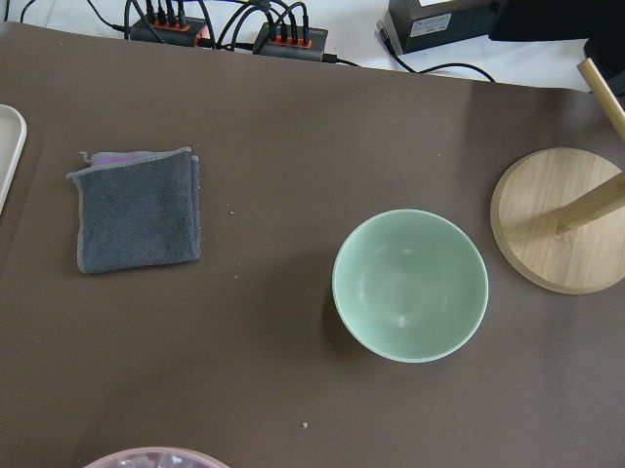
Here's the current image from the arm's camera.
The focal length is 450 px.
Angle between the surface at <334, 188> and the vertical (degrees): 90
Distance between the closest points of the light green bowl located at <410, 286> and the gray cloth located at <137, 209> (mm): 141
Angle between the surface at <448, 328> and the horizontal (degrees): 58
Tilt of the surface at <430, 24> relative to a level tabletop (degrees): 87
